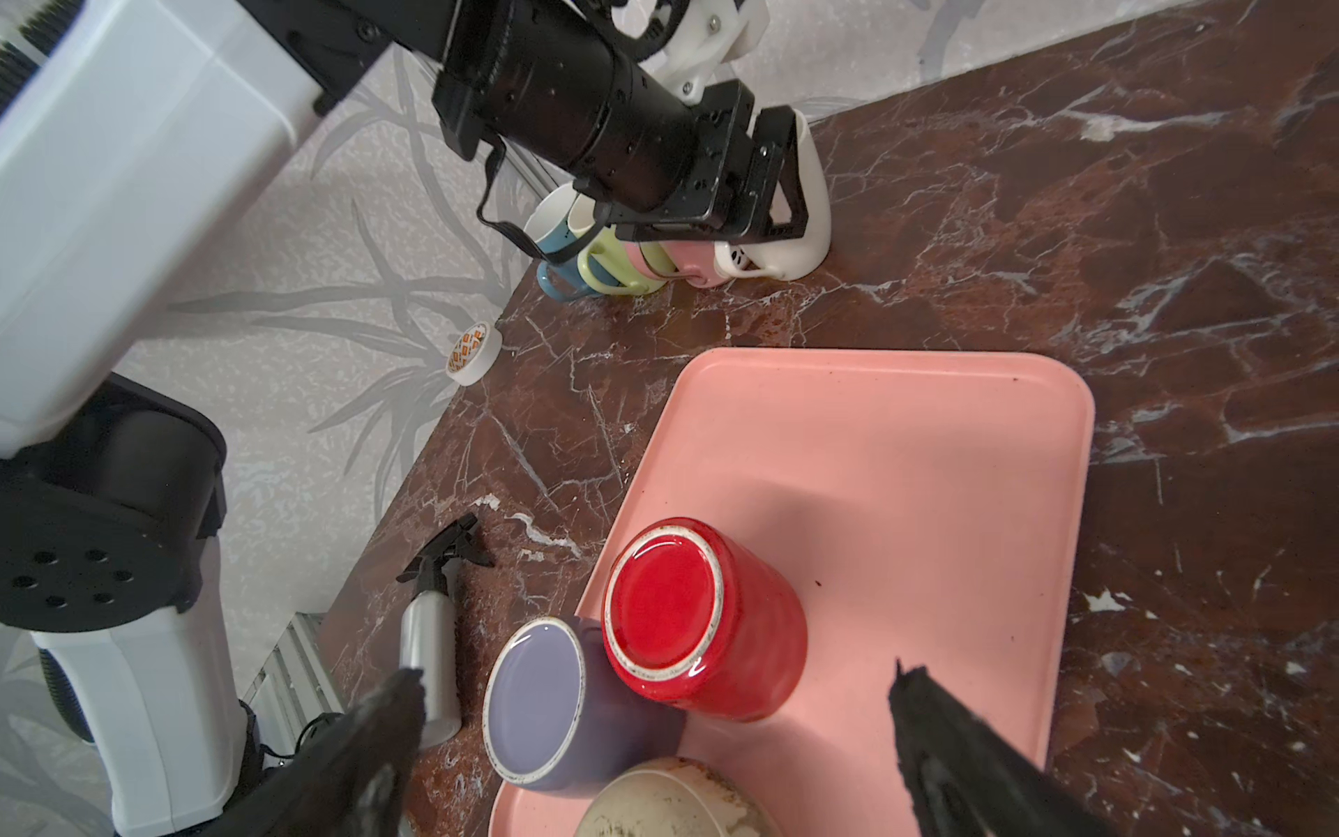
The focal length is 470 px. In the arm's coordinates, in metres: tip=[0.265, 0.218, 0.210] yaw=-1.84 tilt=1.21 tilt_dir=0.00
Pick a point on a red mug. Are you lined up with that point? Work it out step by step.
Red mug: pixel (704, 614)
Where the gripper would land, going straight down: (884, 760)
Gap right in the image: about -0.047 m
Gap up in the image: about 0.050 m
Image right, in the arm's axes = (cos(yaw), sin(yaw)) = (cos(-1.84), sin(-1.84)) = (-0.266, -0.964)
Image up, in the arm's axes = (-sin(yaw), cos(yaw)) = (0.964, -0.266)
Move = gap right * image right + gap up * image up = -0.047 * (-0.266, -0.964) + 0.050 * (0.964, -0.266) = (0.061, 0.032) m
New position = tip + move = (0.265, 0.218) + (0.061, 0.032) = (0.326, 0.250) m
Length of the move = sqrt(0.061^2 + 0.032^2) = 0.069 m
Lined up (within 0.02 m)? 0.069 >= 0.02, so no
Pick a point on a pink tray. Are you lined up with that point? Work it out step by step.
Pink tray: pixel (895, 472)
Where the gripper would land, going straight down: (884, 760)
Gap right in the image: about 0.045 m
Gap up in the image: about 0.133 m
Image right, in the arm's axes = (cos(yaw), sin(yaw)) = (cos(-1.84), sin(-1.84)) = (-0.266, -0.964)
Image up, in the arm's axes = (-sin(yaw), cos(yaw)) = (0.964, -0.266)
Move = gap right * image right + gap up * image up = 0.045 * (-0.266, -0.964) + 0.133 * (0.964, -0.266) = (0.116, -0.079) m
New position = tip + move = (0.265, 0.218) + (0.116, -0.079) = (0.381, 0.139) m
Length of the move = sqrt(0.116^2 + (-0.079)^2) = 0.140 m
Lined up (within 0.02 m)? 0.140 >= 0.02, so no
